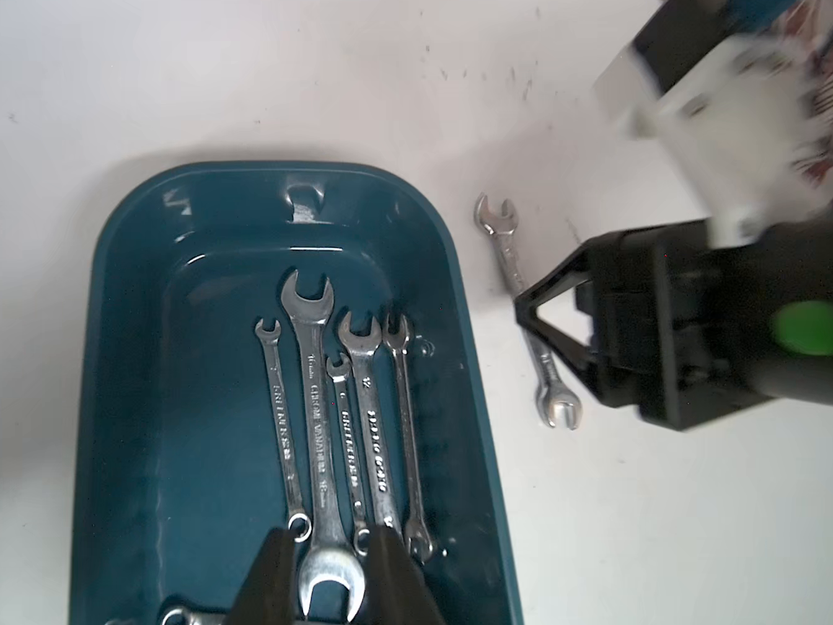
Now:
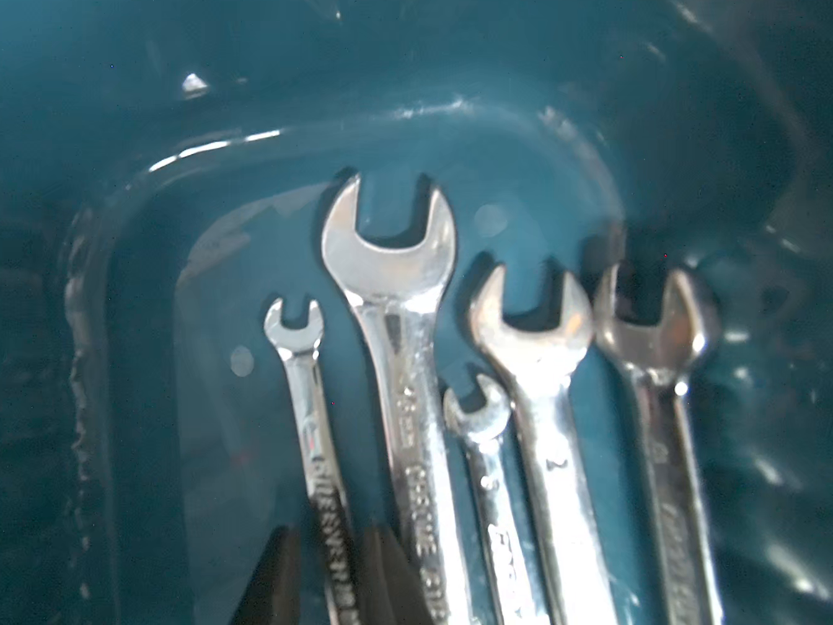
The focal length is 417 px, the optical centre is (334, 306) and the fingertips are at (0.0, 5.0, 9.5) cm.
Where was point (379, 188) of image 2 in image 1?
[304, 275]
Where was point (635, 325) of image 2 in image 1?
[392, 334]
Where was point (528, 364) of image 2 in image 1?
[358, 348]
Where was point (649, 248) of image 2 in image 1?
[398, 309]
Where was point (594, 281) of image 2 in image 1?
[382, 320]
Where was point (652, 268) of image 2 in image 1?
[397, 314]
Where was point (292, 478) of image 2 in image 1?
[264, 392]
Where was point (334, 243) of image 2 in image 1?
[286, 297]
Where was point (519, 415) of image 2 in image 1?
[353, 368]
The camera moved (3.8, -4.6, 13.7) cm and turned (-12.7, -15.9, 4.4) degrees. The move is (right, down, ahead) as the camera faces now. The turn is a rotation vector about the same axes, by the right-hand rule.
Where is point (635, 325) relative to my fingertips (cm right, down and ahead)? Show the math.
Same point in image 1: (392, 334)
Lens distortion: small
Corrected for the turn = (392, 334) rotated by (12.7, 15.9, -4.4) degrees = (518, 229)
Shift in x = 518 - 635 = -117 px
Pixels from centre = 518 - 334 = 184 px
Depth = (focal length * move right - pixels from centre * move ahead) / shift = (417 * 3.8 - 184 * 13.7) / (-117) = (1584.6 - 2520.8) / (-117) = -936.2 / (-117) = 8.0 cm
Right of the camera = (x - centre x) * depth / focal length = (635 - 334) * 8.0 / 417 = 5.8 cm
Down from the camera = (y - centre y) * depth / focal length = (325 - 306) * 8.0 / 417 = 0.4 cm
From the fingertips = (right, down, depth) - fingertips = (5.8, 0.4, 8.0) - (0.0, 5.0, 9.5) = (5.8, -4.6, -1.5) cm
Is that point where the fingertips would close? no
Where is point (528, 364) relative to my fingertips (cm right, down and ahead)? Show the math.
Same point in image 1: (358, 348)
Lens distortion: small
Corrected for the turn = (358, 348) rotated by (12.7, 15.9, -4.4) degrees = (480, 248)
Shift in y = 248 - 364 = -116 px
Pixels from centre = 248 - 306 = -58 px
Depth = (focal length * move down - pixels from centre * move ahead) / shift = (417 * (-4.6) - (-58) * 13.7) / (-116) = (-1918.2 - (-794.6)) / (-116) = -1123.6 / (-116) = 9.7 cm
Right of the camera = (x - centre x) * depth / focal length = (528 - 334) * 9.7 / 417 = 4.5 cm
Down from the camera = (y - centre y) * depth / focal length = (364 - 306) * 9.7 / 417 = 1.3 cm
From the fingertips = (right, down, depth) - fingertips = (4.5, 1.3, 9.7) - (0.0, 5.0, 9.5) = (4.5, -3.7, 0.2) cm
Is that point where the fingertips would close? no
